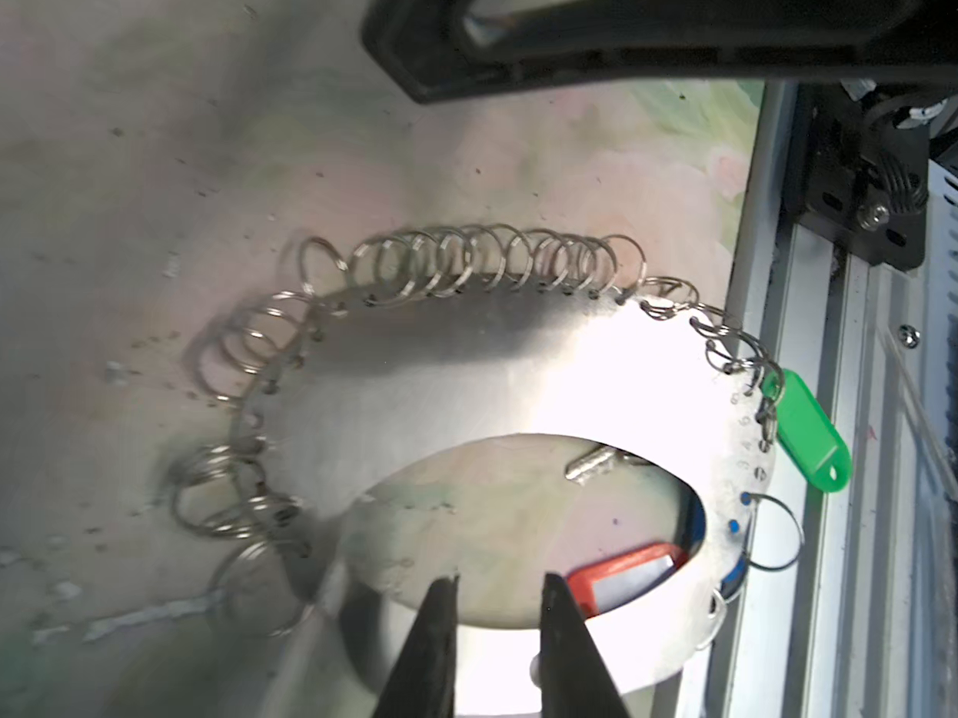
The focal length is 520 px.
Gust hitting the glossy green tag at (806, 435) on its outward-facing side: would it move left or right in the photo?

left

With the origin at the glossy green tag at (806, 435) and x increasing to the right in the image, is the red tag at (626, 573)'s x coordinate negative or positive?

negative

Should the camera pan left to bring the red tag at (626, 573) to the centre of the shot?

no

